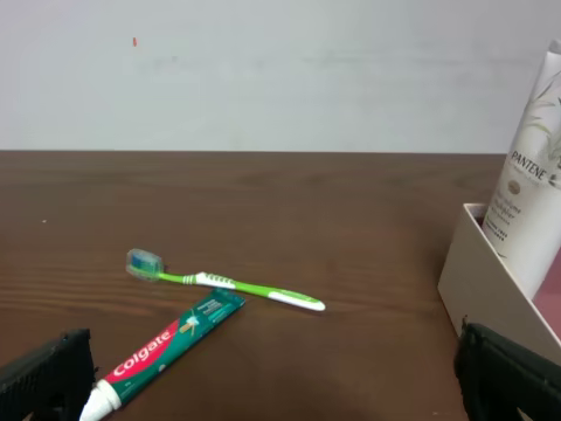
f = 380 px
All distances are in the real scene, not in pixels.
Going straight from the spot at (546, 216) to the spot at (120, 202) covers 44.2 centimetres.
The distance between the lens and the spot at (179, 188) is 51.3 centimetres.
In the depth comparison of the spot at (87, 243) and the spot at (390, 322), the closer one is the spot at (390, 322).
The camera is separated from the spot at (478, 297) by 27.4 centimetres.
Between the spot at (120, 202) and the spot at (546, 216), the one lying at greater depth is the spot at (120, 202).
The spot at (275, 336) appears at a camera distance of 30.6 centimetres.
distance from the spot at (87, 243) to the spot at (478, 297) is roughly 37.7 centimetres
